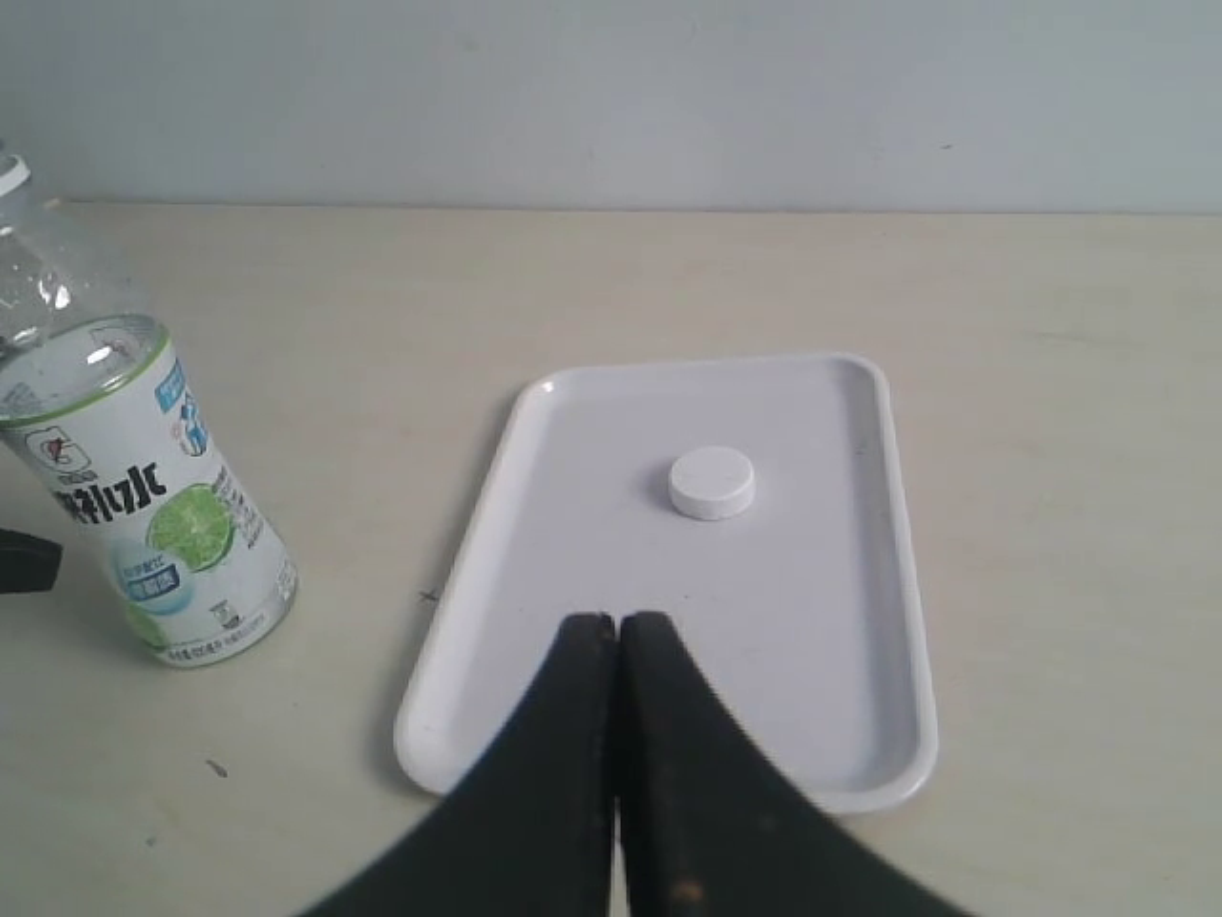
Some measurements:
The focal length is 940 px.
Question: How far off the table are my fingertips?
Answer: Around 0.209 m

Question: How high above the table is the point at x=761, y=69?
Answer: Around 0.101 m

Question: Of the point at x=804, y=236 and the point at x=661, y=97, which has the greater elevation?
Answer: The point at x=661, y=97

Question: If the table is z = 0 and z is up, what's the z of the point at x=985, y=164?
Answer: Around 0.033 m

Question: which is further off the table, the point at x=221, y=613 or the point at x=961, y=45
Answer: The point at x=961, y=45

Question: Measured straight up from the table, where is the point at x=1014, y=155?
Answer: Around 0.040 m

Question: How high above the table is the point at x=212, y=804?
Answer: Around 0.000 m

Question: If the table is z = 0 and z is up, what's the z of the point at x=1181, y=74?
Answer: Around 0.088 m

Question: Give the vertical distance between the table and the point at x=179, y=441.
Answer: Around 0.113 m

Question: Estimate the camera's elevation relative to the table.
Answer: Around 0.309 m

